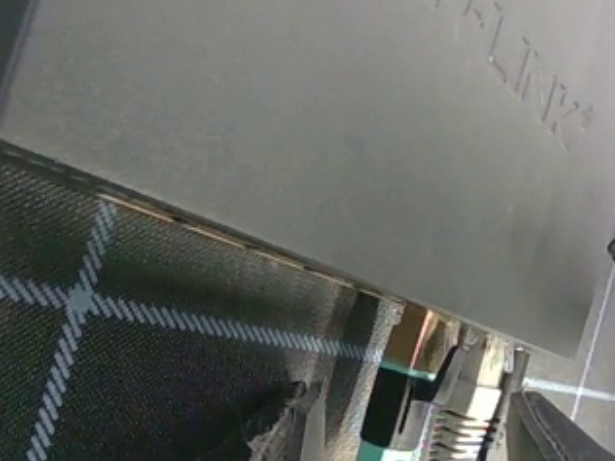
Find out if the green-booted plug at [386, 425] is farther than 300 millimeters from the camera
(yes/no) No.
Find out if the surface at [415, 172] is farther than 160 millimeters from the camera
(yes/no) No.
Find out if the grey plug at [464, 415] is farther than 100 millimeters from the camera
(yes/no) Yes.
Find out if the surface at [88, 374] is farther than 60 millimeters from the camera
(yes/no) Yes.
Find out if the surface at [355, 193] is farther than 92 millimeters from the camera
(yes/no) Yes.
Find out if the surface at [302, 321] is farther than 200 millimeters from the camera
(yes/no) No.
